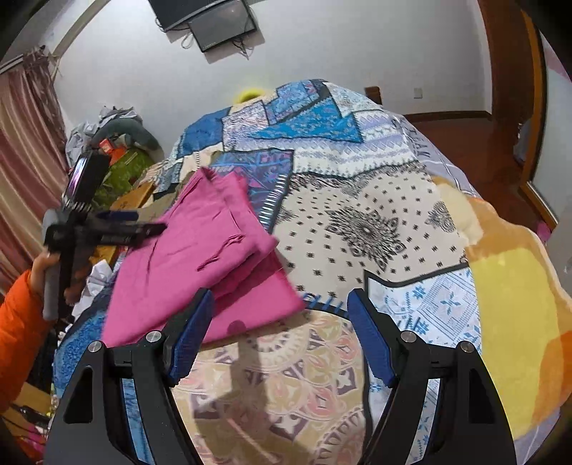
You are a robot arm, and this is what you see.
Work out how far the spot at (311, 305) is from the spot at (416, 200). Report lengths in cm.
~19.2 centimetres.
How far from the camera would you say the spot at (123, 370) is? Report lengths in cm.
~5.6 centimetres.
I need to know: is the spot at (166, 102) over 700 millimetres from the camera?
Yes.
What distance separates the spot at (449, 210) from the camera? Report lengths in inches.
~8.1 inches.
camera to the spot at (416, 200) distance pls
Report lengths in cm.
~23.7 centimetres.
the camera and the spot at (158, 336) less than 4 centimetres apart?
No.
